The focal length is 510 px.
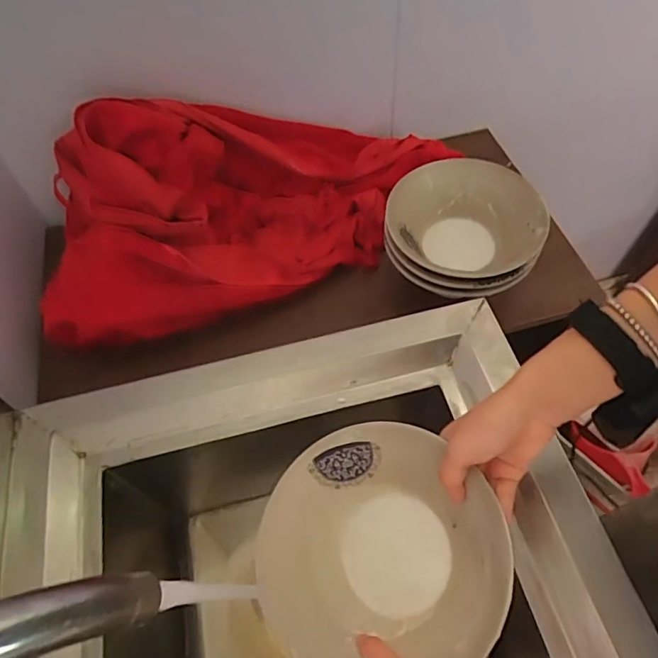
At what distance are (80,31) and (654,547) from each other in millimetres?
876

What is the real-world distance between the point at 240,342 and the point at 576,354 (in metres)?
0.46

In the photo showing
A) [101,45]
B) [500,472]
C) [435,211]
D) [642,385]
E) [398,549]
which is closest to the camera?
[642,385]

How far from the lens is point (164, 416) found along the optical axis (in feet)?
1.76

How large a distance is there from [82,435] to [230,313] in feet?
0.79

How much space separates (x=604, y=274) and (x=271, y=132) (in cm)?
112.3

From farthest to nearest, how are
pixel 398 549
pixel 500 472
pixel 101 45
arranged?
1. pixel 101 45
2. pixel 398 549
3. pixel 500 472

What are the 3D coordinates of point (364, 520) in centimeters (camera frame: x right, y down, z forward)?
(3.1, 17.0, 44.9)

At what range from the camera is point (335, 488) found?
1.504 ft

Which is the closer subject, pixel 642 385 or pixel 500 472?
pixel 642 385

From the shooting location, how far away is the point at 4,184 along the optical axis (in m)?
0.77

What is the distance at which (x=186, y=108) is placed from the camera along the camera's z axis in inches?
27.10

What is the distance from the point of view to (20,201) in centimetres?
79.7

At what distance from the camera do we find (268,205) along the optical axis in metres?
0.77

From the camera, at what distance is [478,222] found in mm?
701

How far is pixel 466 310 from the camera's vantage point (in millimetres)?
581

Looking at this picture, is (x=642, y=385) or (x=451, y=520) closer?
(x=642, y=385)

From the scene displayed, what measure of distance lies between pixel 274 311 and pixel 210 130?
27.1 cm

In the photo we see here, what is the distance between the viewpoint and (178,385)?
1.776 ft

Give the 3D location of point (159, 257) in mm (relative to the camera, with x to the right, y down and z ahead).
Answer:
(-211, -90, 632)

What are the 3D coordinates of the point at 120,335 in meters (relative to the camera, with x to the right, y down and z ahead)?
(-0.272, 0.009, 0.661)

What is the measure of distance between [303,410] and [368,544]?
15.7 cm
